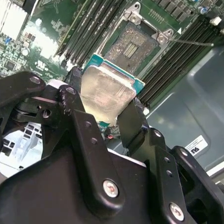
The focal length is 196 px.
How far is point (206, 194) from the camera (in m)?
0.089
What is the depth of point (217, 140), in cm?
19.6
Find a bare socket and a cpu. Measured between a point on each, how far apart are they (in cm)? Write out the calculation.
Bare socket: at (131, 48), depth ≈ 26.2 cm
Cpu: at (107, 93), depth ≈ 14.5 cm
Gap in the image plane ≈ 8.1 cm
Depth gap = 26.2 − 14.5 = 11.7 cm
Distance = √(gap in the image plane² + depth gap²) = √(8.1² + 11.7²) = 14.2 cm
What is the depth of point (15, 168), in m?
0.288
